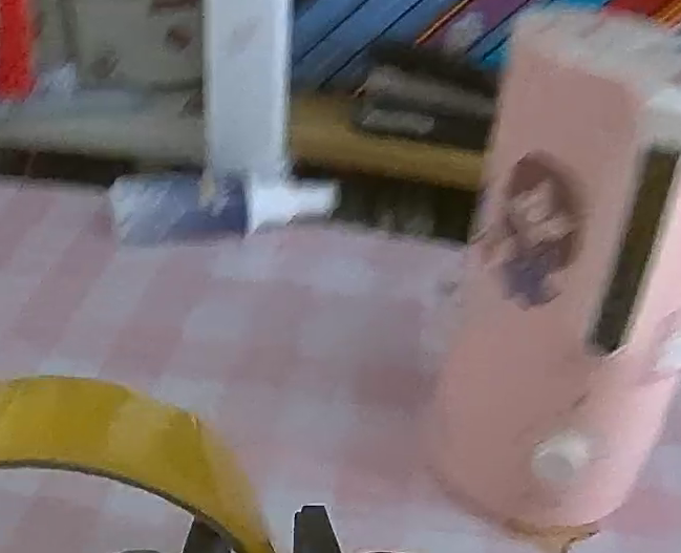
the spot at (x=210, y=296) camera range (metres)	0.37
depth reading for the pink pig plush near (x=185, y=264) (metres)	Not in the image.
